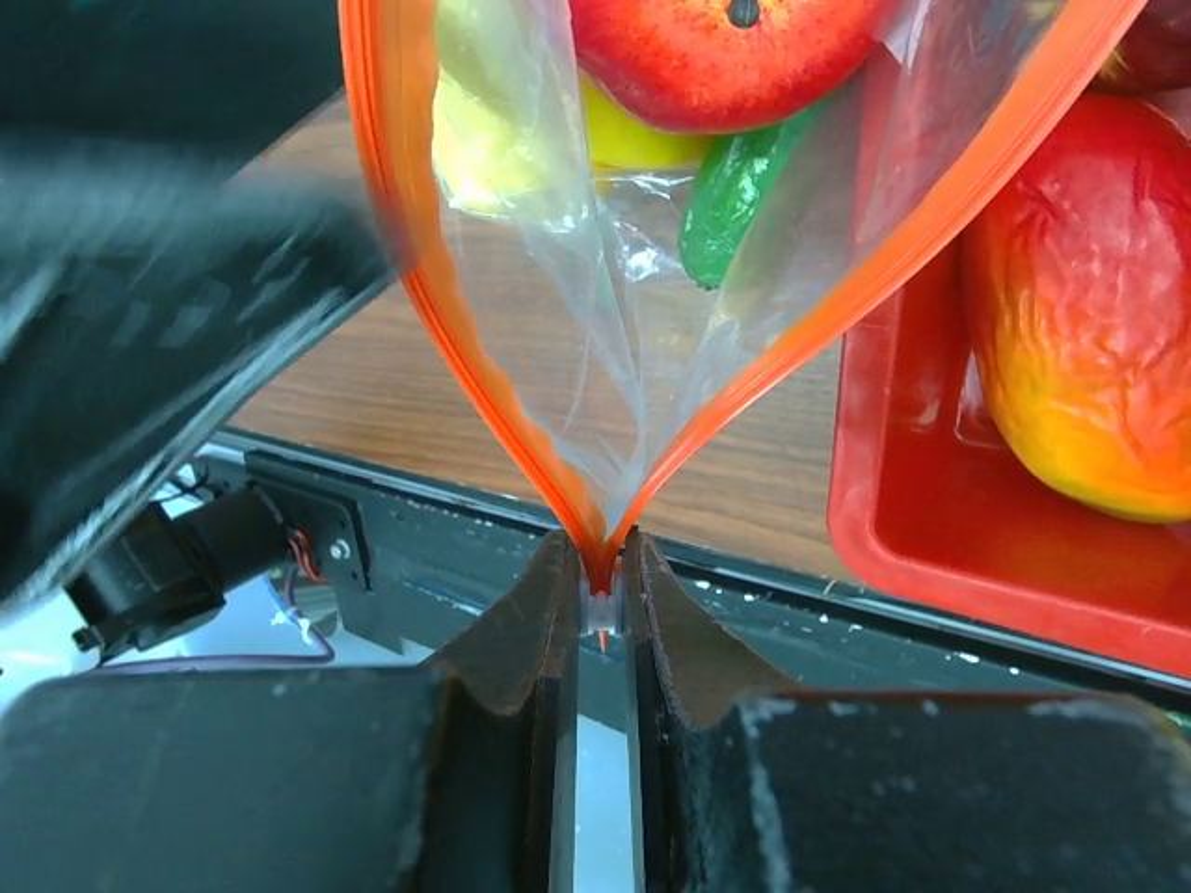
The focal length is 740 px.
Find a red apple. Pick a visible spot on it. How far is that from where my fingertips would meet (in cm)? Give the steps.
Where the fingertips would meet: pixel (603, 546), depth ≈ 14.9 cm
Red apple: pixel (696, 66), depth ≈ 12.6 cm
Forward = object depth − fingertip depth = 12.6 − 14.9 = -2.3 cm
Right of the fingertips ≈ 1.6 cm
Down from the fingertips ≈ -8.6 cm
Distance = √(forward² + right² + down²) = √((-2.3)² + 1.6² + (-8.6)²) = 9.0 cm
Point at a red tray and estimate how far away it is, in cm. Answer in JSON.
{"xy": [940, 521], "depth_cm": 21.1}
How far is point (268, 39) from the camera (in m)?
0.12
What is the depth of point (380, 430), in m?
0.44
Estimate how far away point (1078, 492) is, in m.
0.20
